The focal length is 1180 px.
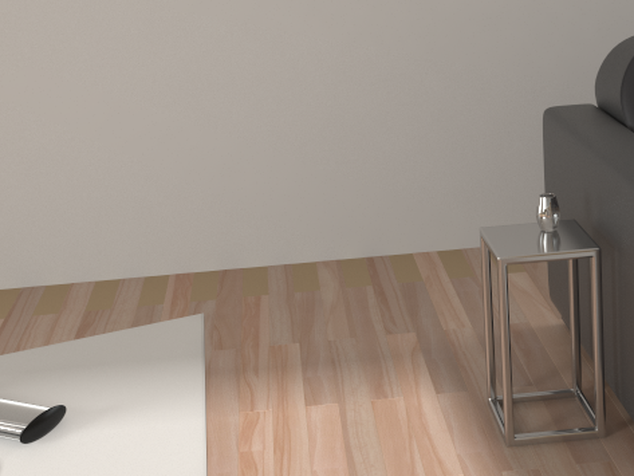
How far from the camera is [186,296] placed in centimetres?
396

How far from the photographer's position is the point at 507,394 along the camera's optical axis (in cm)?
281

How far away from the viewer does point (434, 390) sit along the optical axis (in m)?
3.17

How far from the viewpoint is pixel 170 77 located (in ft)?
13.0

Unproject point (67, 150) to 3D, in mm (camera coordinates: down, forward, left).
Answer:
(-299, 4026, 849)

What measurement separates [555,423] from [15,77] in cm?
212

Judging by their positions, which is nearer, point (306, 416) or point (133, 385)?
point (133, 385)

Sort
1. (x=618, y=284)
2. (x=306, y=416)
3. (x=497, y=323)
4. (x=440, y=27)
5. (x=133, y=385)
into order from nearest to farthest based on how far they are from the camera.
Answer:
(x=133, y=385) < (x=618, y=284) < (x=306, y=416) < (x=497, y=323) < (x=440, y=27)

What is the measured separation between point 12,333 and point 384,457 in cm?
146

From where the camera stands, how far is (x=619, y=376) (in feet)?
9.28

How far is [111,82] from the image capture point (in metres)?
3.96

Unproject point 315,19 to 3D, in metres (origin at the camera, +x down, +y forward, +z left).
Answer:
(-0.74, 3.93, 0.00)

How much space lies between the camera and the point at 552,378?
3179 mm

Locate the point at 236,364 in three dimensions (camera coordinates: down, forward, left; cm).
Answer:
(35, 342, 23)

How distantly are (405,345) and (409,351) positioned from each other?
0.05 m

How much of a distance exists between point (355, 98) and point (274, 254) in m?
0.62

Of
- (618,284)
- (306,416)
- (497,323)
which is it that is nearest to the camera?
(618,284)

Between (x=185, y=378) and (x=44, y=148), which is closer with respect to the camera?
(x=185, y=378)

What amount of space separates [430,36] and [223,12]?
711mm

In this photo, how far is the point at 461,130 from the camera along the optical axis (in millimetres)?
4077

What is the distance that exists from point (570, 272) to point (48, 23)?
196 centimetres

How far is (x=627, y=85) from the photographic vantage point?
309 centimetres

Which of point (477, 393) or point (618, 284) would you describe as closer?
point (618, 284)
